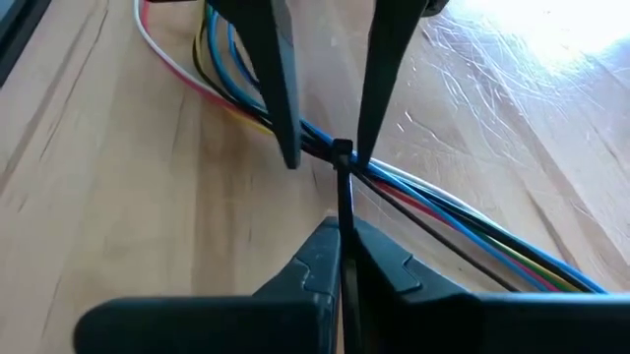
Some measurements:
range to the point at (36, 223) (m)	0.12
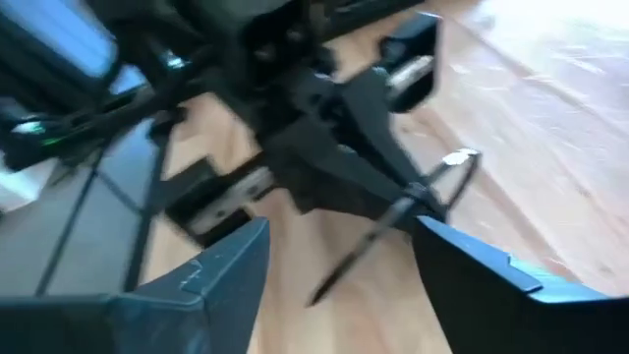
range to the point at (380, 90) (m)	0.16
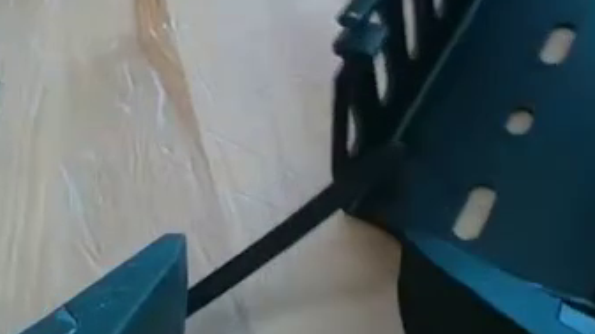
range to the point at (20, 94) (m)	0.16
